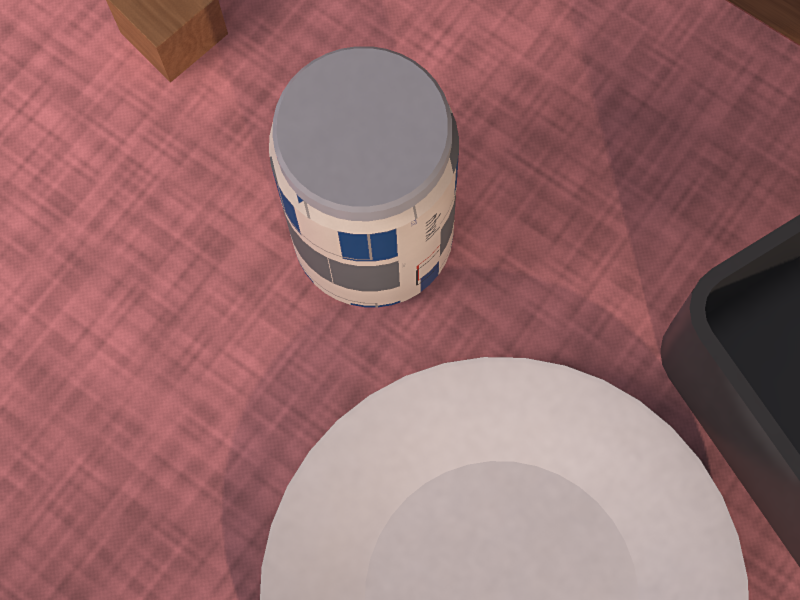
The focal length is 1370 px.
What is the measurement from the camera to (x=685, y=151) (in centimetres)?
74.2

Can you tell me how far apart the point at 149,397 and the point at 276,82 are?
187 millimetres

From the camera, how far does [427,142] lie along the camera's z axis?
1.941 ft

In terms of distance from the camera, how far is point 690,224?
2.395 ft

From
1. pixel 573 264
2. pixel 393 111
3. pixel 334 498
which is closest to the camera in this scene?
pixel 393 111

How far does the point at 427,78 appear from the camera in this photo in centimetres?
60.0

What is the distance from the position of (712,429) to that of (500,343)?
115mm

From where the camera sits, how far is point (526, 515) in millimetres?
684

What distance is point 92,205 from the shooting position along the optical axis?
2.422 ft

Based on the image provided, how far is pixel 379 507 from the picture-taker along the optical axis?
684mm

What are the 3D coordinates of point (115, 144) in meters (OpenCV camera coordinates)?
(-0.155, -0.085, 0.748)

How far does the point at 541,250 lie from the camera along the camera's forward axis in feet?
2.386

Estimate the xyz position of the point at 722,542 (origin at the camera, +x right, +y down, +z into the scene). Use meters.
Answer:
(0.156, 0.117, 0.664)

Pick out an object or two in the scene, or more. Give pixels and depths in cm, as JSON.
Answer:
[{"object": "jar", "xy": [367, 174], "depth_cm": 58.8}]

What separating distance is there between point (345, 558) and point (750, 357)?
0.757 feet

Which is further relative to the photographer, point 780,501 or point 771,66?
point 771,66

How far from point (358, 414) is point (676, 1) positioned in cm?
29.6

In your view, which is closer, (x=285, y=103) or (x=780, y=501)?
(x=285, y=103)
